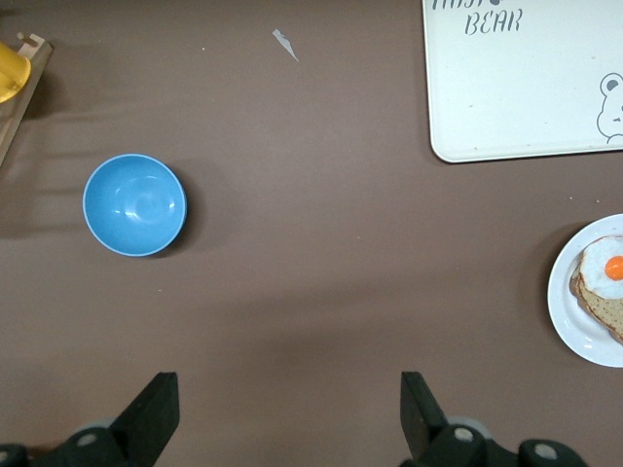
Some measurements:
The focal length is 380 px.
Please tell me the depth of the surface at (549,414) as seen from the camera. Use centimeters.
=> 57.1 cm.
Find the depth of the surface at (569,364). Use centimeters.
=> 56.7 cm.
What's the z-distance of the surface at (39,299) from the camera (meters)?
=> 0.553 m.
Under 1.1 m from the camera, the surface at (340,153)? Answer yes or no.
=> Yes.
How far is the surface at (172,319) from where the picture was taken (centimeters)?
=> 55.6 cm.
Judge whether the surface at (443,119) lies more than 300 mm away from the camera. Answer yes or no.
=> Yes.
